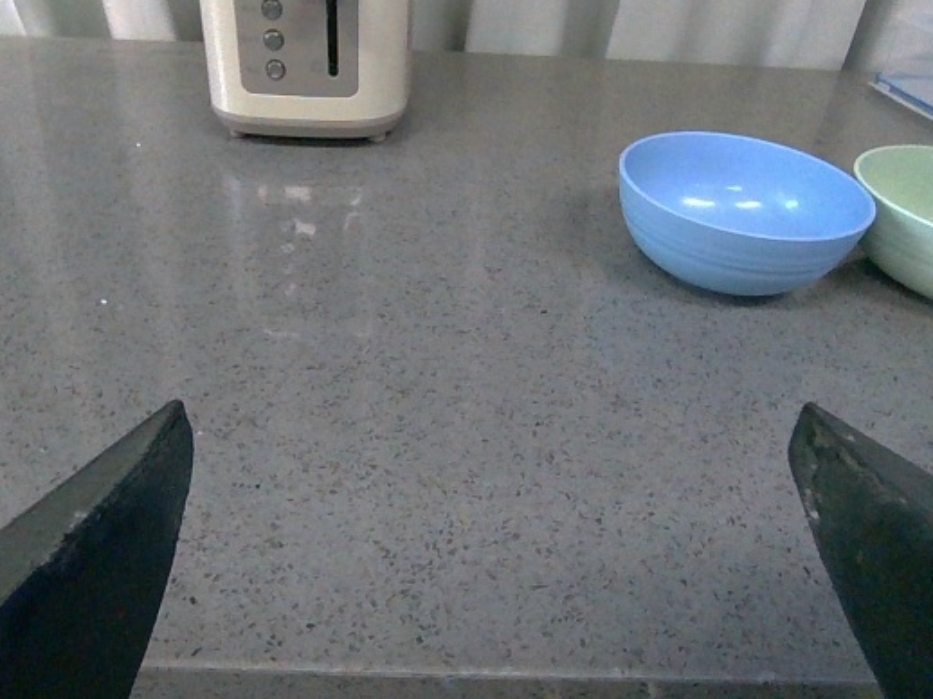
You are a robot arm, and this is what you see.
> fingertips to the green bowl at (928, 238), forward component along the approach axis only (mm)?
251
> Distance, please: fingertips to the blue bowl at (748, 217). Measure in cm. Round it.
39
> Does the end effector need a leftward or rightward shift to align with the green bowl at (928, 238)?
right
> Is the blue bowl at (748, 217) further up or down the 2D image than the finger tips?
up
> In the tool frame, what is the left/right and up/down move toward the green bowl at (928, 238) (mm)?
right: 256 and down: 97
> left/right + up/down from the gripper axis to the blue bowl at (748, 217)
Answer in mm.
right: 195 and down: 118
